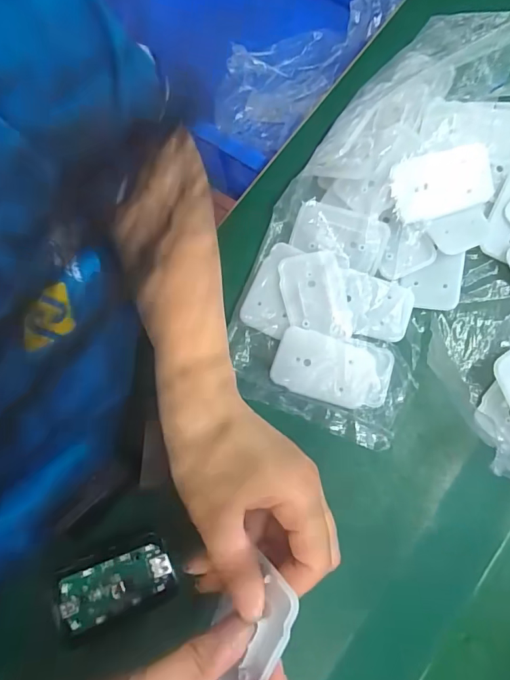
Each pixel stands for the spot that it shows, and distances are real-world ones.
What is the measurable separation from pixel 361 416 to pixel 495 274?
0.491 ft

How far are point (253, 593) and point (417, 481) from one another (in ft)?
0.484

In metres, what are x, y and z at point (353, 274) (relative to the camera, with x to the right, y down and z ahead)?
(0.074, -0.049, 0.320)

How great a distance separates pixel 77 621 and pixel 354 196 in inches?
13.22

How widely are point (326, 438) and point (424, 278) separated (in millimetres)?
138

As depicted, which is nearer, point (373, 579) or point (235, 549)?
point (235, 549)

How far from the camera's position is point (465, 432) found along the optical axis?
11.92 inches

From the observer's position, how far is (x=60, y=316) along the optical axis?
19.7 centimetres

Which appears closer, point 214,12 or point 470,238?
point 470,238

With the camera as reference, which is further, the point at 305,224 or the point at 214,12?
the point at 214,12

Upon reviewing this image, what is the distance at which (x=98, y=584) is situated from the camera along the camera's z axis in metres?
0.276

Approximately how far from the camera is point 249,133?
62.3 cm

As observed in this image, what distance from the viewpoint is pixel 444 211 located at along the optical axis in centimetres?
31.0

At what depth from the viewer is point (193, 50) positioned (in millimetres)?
893

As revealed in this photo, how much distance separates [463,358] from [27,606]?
324mm

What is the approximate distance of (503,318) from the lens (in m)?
0.313

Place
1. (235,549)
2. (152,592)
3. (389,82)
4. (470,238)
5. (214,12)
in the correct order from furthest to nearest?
(214,12)
(389,82)
(470,238)
(152,592)
(235,549)

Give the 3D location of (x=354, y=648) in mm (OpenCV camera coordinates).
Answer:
(69, 209, 294)

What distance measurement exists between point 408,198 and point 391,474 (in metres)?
0.196

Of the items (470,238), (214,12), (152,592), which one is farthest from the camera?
(214,12)

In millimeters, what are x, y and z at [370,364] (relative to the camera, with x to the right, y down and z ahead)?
(82, 17, 303)

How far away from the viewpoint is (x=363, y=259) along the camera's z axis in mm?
321

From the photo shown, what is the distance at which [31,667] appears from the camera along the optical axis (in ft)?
0.833
